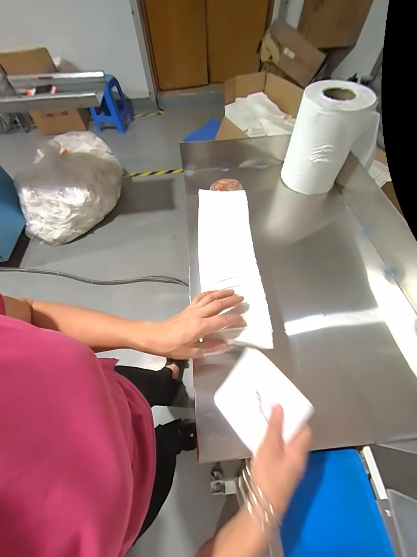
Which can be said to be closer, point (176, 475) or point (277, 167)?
point (277, 167)

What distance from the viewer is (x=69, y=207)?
5.167 ft

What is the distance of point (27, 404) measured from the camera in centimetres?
16.2

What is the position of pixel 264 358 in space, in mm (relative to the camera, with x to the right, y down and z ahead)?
(91, 129, 349)

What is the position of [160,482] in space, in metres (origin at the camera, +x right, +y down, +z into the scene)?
(-0.164, 0.693, 0.733)

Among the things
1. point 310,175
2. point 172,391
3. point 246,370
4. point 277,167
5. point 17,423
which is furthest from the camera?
point 172,391

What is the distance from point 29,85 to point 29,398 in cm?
174.4

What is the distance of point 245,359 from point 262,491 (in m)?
0.160

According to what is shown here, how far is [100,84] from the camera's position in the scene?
124.2 cm

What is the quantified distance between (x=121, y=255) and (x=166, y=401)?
1.198 metres

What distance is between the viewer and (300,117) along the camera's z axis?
23.30 inches

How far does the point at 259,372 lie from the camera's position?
347mm

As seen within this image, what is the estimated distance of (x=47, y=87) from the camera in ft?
3.891

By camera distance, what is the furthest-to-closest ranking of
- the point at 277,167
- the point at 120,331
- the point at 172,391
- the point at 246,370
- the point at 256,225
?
1. the point at 172,391
2. the point at 256,225
3. the point at 277,167
4. the point at 246,370
5. the point at 120,331

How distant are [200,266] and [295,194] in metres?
0.506

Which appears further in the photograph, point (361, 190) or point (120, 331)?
point (361, 190)

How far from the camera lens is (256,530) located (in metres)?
0.255

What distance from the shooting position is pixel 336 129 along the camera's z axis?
21.30 inches

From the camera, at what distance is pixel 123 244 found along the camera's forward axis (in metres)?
1.834

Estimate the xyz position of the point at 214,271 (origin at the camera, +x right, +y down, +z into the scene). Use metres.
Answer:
(0.011, -0.013, 0.412)

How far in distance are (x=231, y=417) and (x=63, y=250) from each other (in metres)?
1.930

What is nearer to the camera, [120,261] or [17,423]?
[17,423]

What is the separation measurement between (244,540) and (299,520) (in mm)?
143
